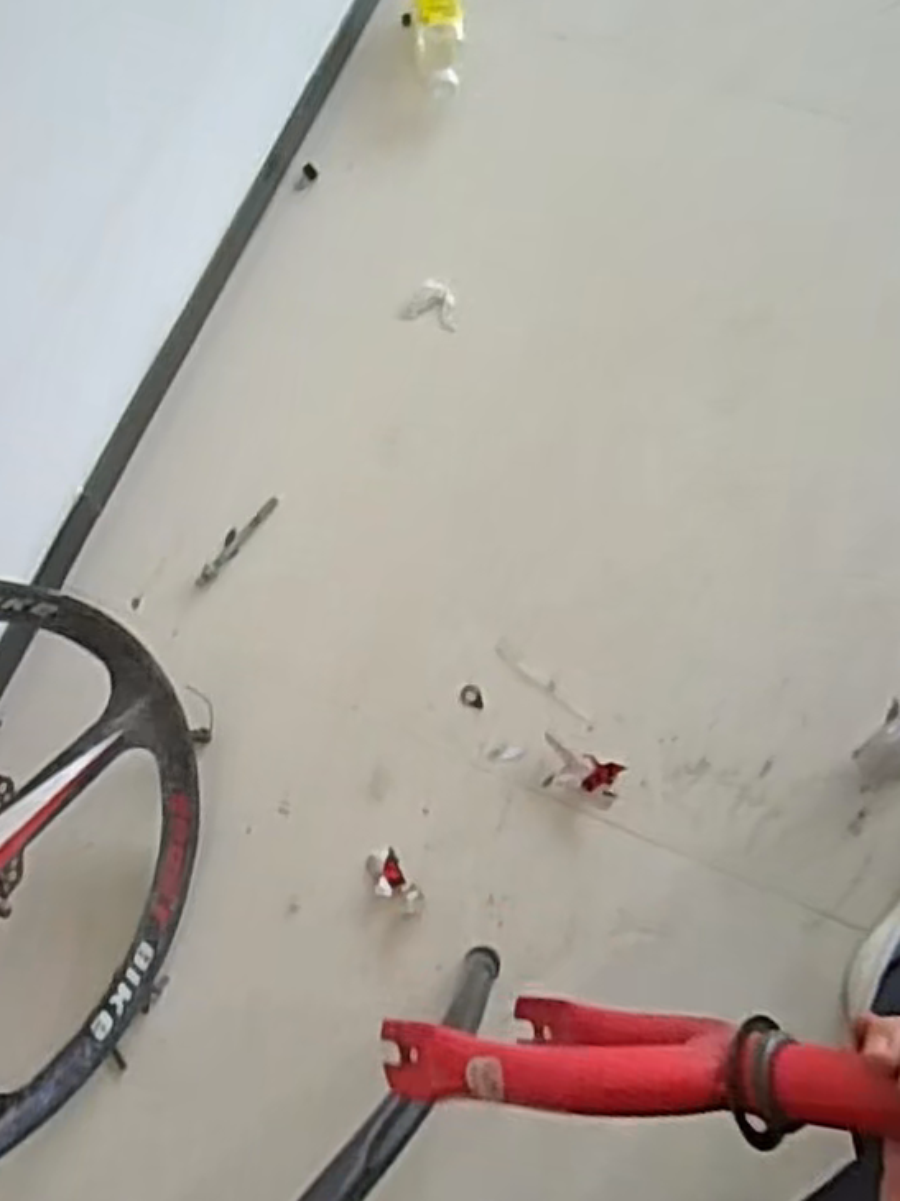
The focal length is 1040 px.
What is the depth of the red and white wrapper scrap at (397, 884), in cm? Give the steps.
Opposite edges: (373, 852), (412, 913)
True span ≈ 6.2 cm
Span in pixels = √((412 − 373)² + (913 − 852)²) = 72 px
Distance = focal length × true span / span in pixels = 1040 × 6.2 / 72 = 89.6 cm
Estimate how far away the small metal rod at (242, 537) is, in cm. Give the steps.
Opposite edges: (275, 496), (196, 587)
True span ≈ 11.6 cm
Span in pixels = √((275 − 196)² + (587 − 496)²) = 121 px
Distance = focal length × true span / span in pixels = 1040 × 11.6 / 121 = 99.7 cm
